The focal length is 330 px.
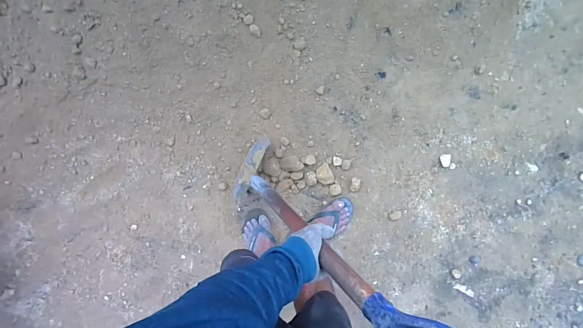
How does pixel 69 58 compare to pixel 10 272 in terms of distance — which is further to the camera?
pixel 10 272

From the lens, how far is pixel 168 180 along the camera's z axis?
1.192 m

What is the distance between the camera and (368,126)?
3.838ft

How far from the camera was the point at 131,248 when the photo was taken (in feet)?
3.896

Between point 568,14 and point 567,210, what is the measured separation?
2.195ft

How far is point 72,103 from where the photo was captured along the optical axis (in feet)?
3.671

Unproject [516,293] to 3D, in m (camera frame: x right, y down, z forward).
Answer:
(0.812, 0.468, 1.175)

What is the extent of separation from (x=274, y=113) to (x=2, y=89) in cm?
94.0

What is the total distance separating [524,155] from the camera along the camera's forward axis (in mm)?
1148

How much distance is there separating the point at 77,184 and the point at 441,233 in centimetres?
131.8

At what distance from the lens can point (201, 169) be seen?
3.890 feet

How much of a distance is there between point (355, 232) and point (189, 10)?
36.40 inches

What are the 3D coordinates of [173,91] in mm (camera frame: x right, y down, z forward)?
(-406, -248, 1124)

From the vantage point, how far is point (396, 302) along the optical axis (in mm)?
1185

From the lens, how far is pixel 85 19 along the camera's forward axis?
3.295 ft

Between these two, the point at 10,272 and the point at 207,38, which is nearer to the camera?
the point at 207,38

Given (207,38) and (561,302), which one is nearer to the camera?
(207,38)

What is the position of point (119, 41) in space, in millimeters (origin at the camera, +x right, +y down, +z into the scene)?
(-548, -392, 1040)

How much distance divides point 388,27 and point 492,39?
0.355m

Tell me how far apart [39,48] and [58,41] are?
0.089 metres

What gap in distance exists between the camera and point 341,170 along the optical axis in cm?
117.2
